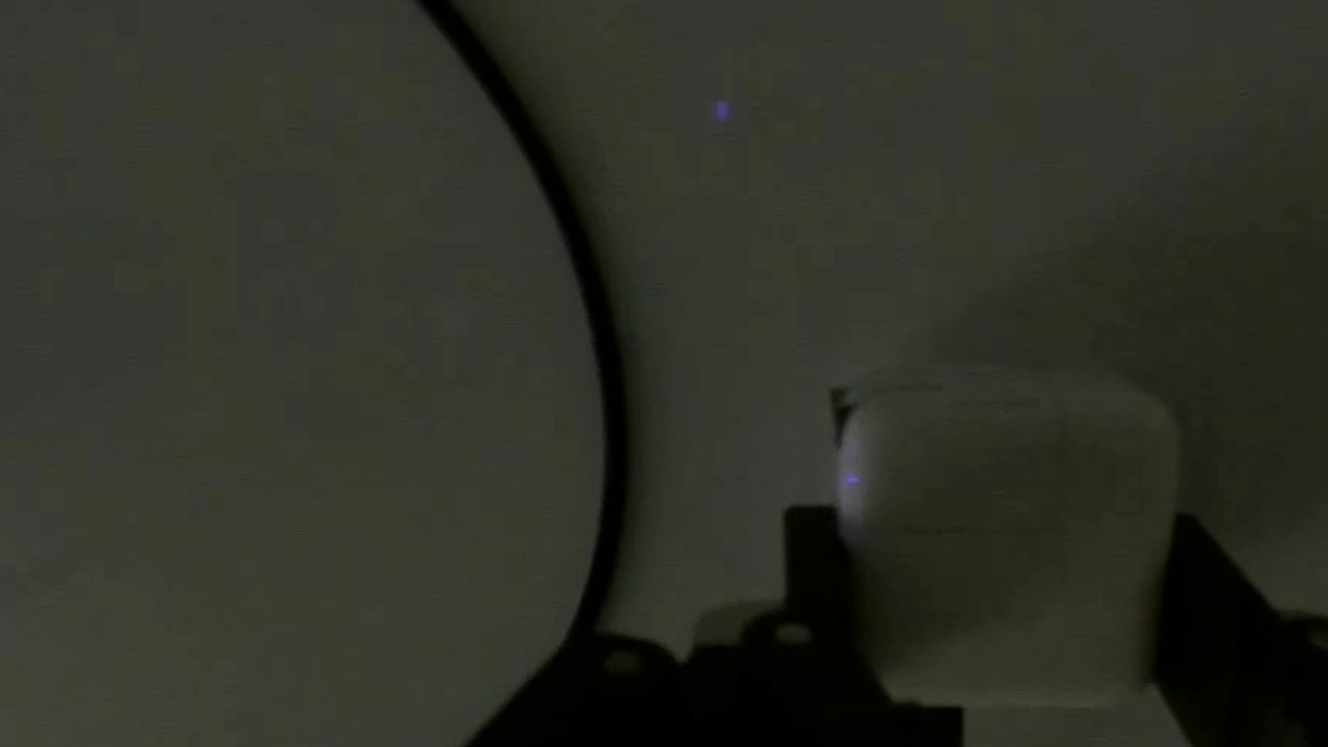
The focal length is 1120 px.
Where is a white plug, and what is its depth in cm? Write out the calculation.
Pixel: (1013, 512)
Edge pixels: (998, 707), (1012, 371)
Size in pixels = √((1012 − 998)² + (707 − 371)²) = 336 px
Actual size ≈ 4.6 cm
Distance from the camera = focal length × actual size ÷ size in pixels = 1120 × 4.6 ÷ 336 = 15.3 cm
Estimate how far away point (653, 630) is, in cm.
19.5
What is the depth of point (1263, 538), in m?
0.189
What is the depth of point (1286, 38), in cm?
16.6
